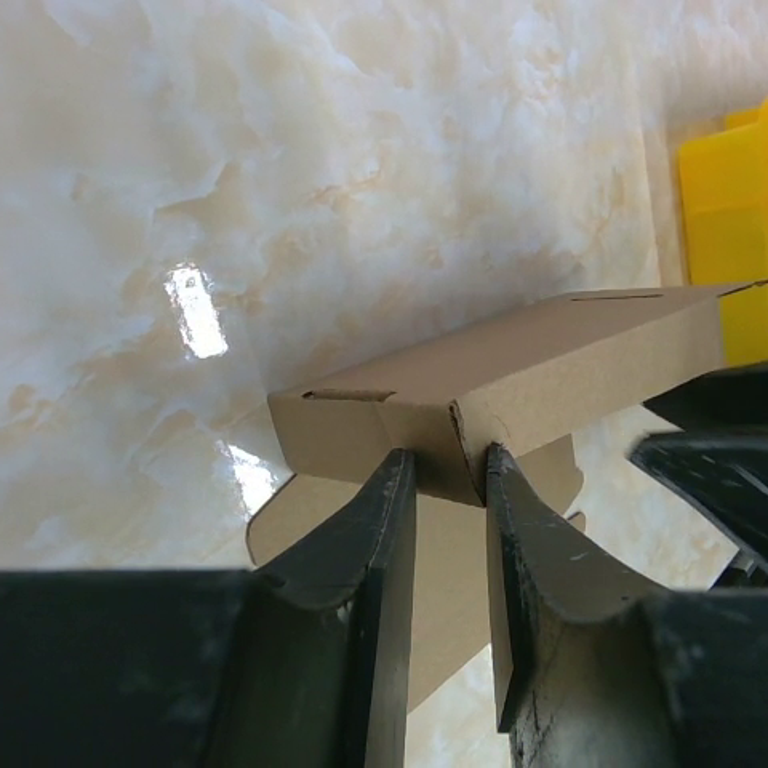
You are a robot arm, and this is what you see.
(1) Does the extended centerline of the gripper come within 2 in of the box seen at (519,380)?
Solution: yes
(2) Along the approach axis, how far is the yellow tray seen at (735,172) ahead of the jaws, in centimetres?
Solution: 21.9 cm
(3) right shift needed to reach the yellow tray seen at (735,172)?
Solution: yes
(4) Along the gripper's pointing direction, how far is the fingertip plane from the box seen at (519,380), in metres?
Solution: 0.015 m
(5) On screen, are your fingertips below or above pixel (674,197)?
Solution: below
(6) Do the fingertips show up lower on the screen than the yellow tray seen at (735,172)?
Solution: yes
